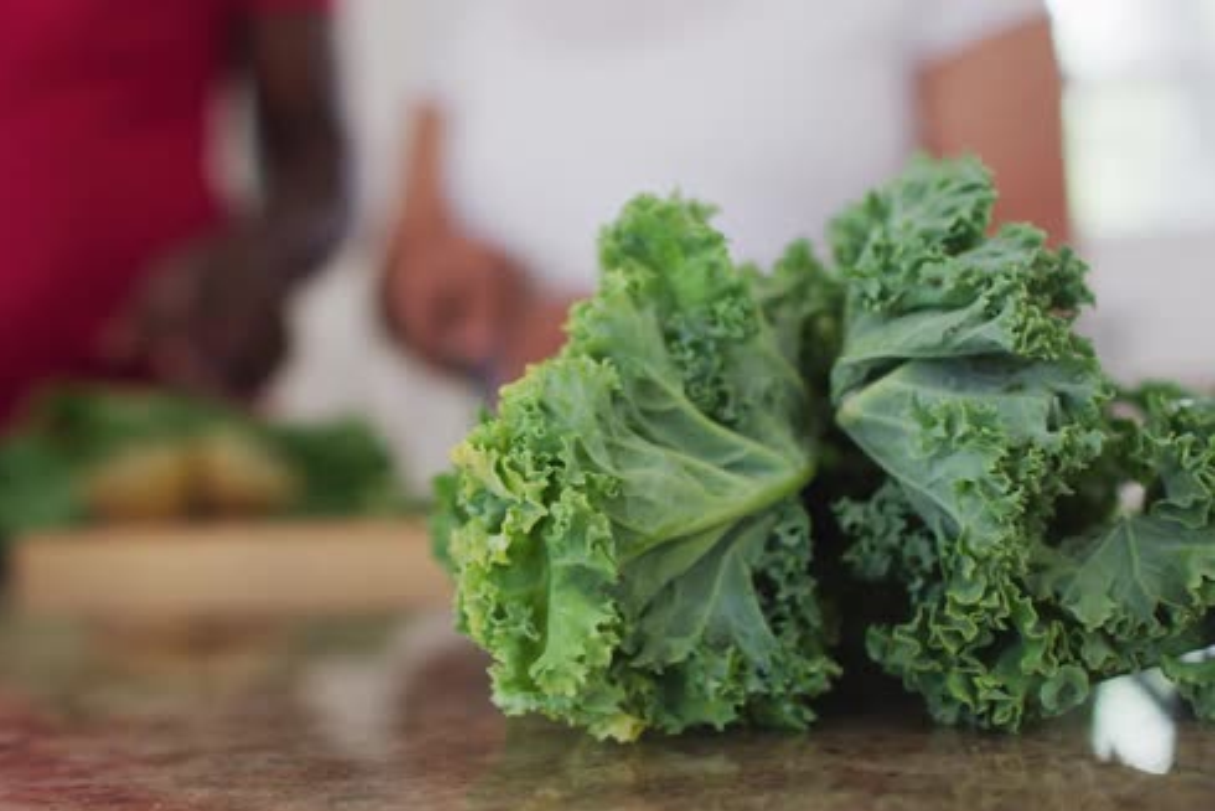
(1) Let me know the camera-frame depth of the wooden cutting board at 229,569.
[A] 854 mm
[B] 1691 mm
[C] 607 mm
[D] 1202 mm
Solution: [B] 1691 mm
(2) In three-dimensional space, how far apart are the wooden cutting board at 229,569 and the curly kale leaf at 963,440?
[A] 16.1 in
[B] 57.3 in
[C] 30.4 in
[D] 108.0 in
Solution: [C] 30.4 in
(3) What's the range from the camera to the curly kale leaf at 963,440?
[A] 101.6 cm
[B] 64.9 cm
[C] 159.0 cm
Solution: [A] 101.6 cm
